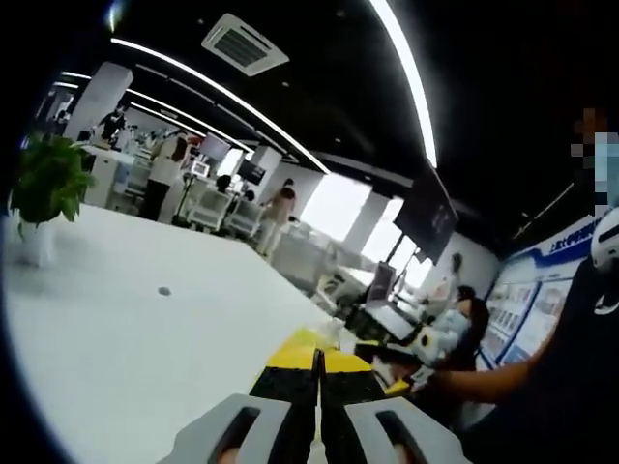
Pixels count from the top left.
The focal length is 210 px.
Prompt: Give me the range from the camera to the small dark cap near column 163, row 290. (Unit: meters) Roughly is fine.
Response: 0.4 metres

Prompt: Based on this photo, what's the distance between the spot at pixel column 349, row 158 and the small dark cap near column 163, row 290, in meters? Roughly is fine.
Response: 4.4 metres

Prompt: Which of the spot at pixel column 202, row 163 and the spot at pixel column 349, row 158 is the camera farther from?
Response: the spot at pixel column 349, row 158

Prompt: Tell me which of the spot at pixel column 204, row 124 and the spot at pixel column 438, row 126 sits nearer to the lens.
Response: the spot at pixel column 438, row 126

